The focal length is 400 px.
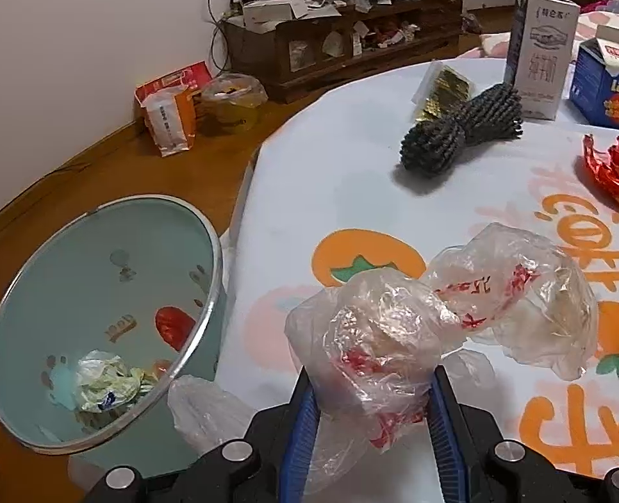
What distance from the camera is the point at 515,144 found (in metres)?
0.294

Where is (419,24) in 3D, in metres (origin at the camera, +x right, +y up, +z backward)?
(0.600, 1.380, -2.028)

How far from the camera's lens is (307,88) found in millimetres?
1788

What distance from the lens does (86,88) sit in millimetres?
1529

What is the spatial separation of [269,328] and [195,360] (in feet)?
0.173

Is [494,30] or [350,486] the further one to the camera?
[494,30]

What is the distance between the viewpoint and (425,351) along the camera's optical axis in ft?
0.347

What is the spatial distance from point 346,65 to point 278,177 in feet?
5.856

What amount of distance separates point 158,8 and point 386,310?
78.08 inches

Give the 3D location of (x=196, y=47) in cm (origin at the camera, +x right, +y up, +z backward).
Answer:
(-60.6, 103.4, -176.8)

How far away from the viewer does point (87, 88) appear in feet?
5.035

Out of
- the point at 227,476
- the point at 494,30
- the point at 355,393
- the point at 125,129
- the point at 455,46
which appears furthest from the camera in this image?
the point at 494,30

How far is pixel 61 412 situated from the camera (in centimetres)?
28.7

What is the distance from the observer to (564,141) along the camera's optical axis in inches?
11.54

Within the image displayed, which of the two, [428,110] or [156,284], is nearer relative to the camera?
[428,110]

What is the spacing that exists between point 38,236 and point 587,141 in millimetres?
1784

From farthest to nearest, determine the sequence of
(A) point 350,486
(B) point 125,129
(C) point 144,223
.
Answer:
(B) point 125,129 → (C) point 144,223 → (A) point 350,486

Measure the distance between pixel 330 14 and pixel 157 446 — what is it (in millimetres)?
1811

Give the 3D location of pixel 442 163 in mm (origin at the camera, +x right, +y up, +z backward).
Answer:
(89, 61, -254)

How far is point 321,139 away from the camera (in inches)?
12.68

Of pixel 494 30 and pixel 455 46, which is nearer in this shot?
pixel 455 46

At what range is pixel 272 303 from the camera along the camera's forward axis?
20.9 centimetres

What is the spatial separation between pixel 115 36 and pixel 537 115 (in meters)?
1.835
